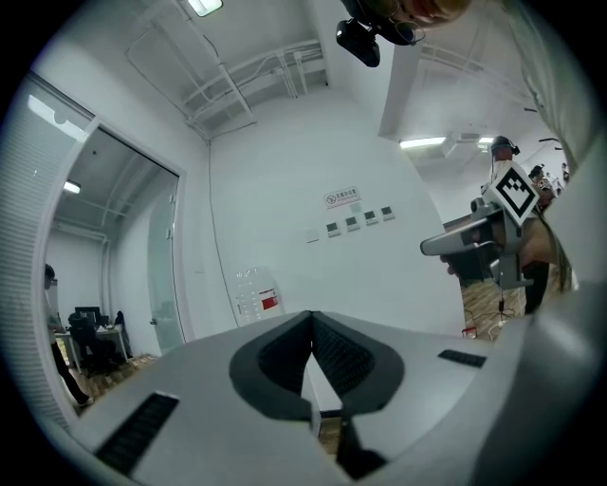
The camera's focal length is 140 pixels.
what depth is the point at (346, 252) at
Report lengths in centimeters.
From the viewpoint of this photo, the point at (346, 252) is 92.7 cm away.
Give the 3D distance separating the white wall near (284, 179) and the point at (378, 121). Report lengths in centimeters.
The distance of the white wall near (284, 179) from the point at (378, 121) is about 95.8 cm.
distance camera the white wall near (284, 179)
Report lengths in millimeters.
From where the picture was taken, the white wall near (284, 179) is about 1114 mm away.
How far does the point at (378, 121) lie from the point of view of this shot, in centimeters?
Along the camera's viewing axis, the point at (378, 121) is 92.3 cm out.
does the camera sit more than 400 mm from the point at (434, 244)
No
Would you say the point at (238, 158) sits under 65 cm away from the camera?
No
